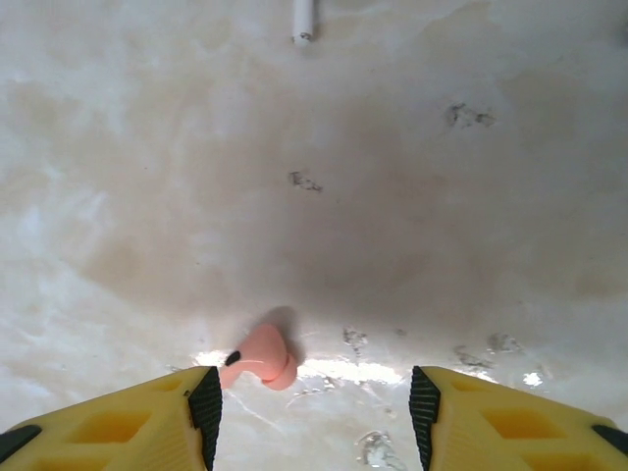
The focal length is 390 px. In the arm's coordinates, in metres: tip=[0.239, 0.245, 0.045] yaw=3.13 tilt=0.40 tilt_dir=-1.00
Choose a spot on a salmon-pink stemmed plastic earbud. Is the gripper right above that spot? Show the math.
Salmon-pink stemmed plastic earbud: at (262, 355)
Spot straight below the gripper: (340, 331)
Gap right in the image: about -0.024 m
Gap up in the image: about -0.005 m
Image right, in the arm's axes = (cos(yaw), sin(yaw)) = (cos(3.13), sin(3.13)) = (-1.000, 0.012)
Image up, in the arm's axes = (-sin(yaw), cos(yaw)) = (-0.012, -1.000)
Move = gap right * image right + gap up * image up = -0.024 * (-1.000, 0.012) + (-0.005) * (-0.012, -1.000) = (0.024, 0.005) m
Goal = tip + move = (0.239, 0.245) + (0.024, 0.005) = (0.263, 0.250) m
Length of the move = sqrt(0.024^2 + 0.005^2) = 0.025 m
Lined up (within 0.02 m)? 0.025 >= 0.02, so no
